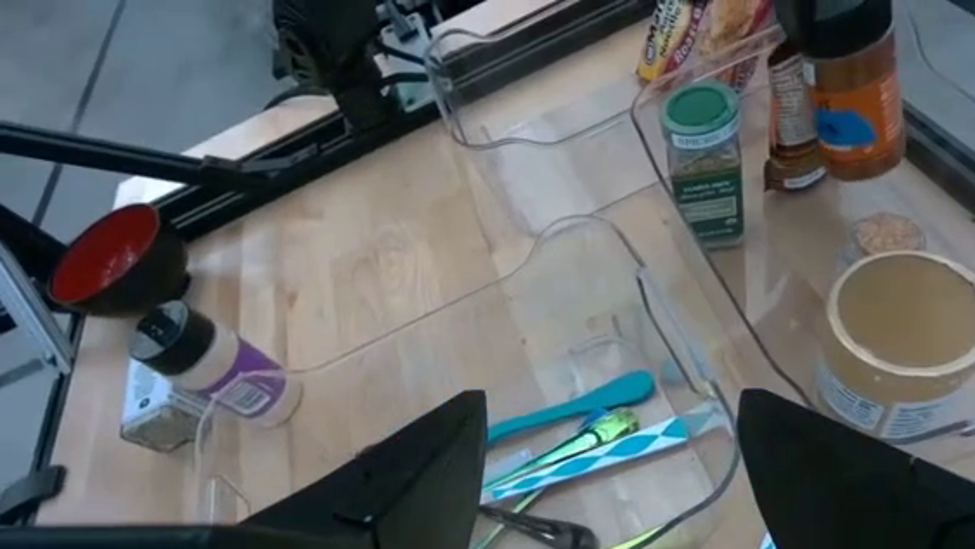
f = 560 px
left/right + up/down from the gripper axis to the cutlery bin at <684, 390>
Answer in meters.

0.07 m to the right and 0.11 m down.

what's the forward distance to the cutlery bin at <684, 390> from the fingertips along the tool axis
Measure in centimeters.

22 cm.

